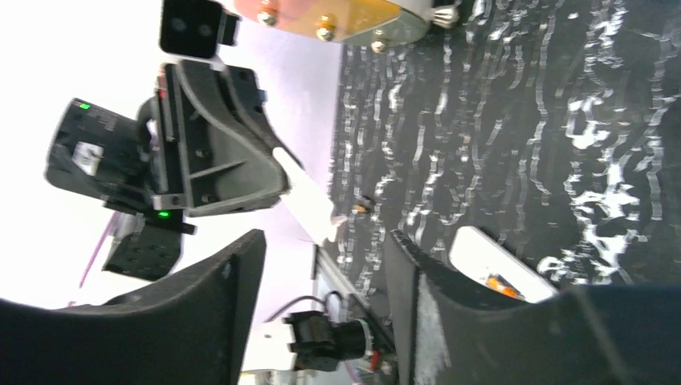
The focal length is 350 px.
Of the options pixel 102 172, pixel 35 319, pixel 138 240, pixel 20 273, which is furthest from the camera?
pixel 20 273

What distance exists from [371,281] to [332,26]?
1.331 feet

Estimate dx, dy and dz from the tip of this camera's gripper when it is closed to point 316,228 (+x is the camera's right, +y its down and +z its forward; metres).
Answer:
(-0.003, -0.003, 0.014)

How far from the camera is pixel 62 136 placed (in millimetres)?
245

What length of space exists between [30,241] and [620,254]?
89.5cm

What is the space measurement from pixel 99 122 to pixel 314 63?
57.1cm

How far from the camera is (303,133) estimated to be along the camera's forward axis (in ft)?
2.60

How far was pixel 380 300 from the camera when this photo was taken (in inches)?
22.75

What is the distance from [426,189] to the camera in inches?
18.30

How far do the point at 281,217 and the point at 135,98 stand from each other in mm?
384

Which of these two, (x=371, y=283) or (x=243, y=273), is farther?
(x=371, y=283)

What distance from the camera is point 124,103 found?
25.88 inches

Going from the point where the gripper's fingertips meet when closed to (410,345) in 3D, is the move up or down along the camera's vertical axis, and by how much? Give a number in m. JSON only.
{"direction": "down", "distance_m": 0.024}

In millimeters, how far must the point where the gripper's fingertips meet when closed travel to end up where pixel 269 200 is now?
54

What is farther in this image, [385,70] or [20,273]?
[20,273]

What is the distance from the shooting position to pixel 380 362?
1.867 feet

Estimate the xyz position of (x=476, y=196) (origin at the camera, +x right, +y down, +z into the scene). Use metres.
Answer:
(0.147, 0.000, 0.377)

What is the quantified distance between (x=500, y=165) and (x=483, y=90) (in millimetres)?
87

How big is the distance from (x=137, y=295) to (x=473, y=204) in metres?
0.36

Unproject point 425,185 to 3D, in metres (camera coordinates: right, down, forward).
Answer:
(0.112, -0.014, 0.465)

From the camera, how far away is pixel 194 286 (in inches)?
3.30

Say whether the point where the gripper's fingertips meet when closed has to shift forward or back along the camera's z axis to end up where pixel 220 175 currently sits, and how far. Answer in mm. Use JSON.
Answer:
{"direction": "forward", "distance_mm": 64}

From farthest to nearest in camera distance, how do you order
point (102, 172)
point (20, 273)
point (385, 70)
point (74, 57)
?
point (20, 273)
point (74, 57)
point (385, 70)
point (102, 172)

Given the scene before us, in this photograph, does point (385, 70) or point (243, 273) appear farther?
point (385, 70)

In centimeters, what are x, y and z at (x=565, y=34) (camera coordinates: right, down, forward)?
(18.7, -13.5, 28.7)

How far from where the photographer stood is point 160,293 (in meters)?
0.08

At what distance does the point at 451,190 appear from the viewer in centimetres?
41.7
